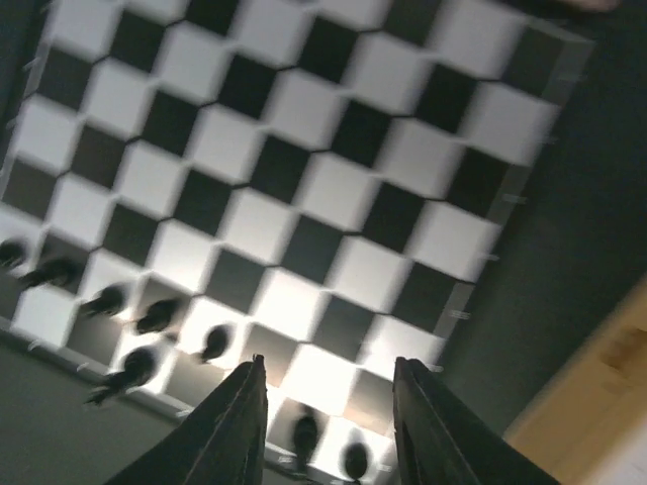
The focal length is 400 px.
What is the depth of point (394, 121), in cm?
19.5
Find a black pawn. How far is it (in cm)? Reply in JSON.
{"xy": [158, 317], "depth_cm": 21.0}
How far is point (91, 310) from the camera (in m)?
0.196
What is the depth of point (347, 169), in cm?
20.0
